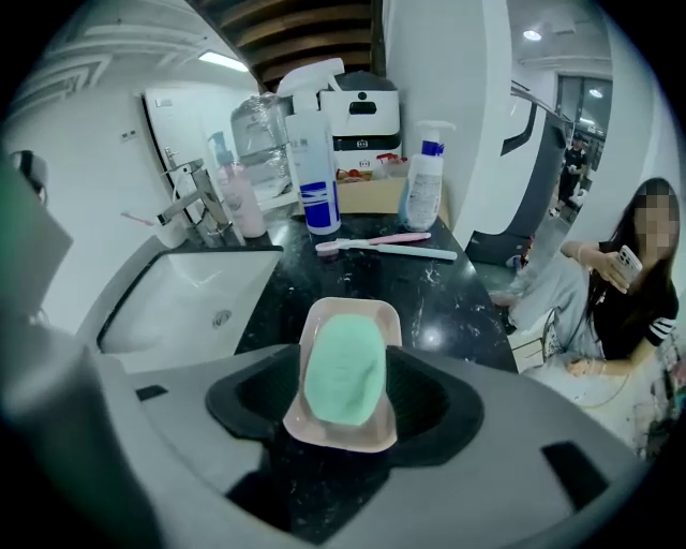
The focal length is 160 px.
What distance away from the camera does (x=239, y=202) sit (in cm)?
23.4

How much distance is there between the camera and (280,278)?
21.3cm

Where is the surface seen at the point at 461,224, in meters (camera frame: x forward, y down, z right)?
(0.526, -0.175, 0.456)

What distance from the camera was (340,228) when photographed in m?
0.286

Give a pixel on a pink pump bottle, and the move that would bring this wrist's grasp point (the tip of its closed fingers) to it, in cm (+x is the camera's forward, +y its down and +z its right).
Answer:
(243, 204), offset (13.2, -16.5, -16.0)

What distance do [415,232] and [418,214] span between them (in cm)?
3.3

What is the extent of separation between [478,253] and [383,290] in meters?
1.067

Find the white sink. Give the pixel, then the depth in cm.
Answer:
(194,296), 34.7 cm

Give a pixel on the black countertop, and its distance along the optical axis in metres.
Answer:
[450, 300], 0.169 metres

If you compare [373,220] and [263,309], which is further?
[373,220]

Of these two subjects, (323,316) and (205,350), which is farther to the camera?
(205,350)

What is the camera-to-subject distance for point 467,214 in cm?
49.3

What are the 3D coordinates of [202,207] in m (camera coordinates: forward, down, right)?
(0.273, -0.137, -0.305)

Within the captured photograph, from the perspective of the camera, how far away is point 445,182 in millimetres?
557

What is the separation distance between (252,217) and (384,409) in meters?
0.327

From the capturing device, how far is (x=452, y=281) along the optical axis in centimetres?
18.7

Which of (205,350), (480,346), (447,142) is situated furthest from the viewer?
(447,142)

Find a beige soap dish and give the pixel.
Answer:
(355, 432)

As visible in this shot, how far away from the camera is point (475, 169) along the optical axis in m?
0.381

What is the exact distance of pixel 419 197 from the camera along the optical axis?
0.717ft

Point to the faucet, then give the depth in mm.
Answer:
(198, 193), 252 mm

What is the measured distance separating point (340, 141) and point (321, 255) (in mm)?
1039
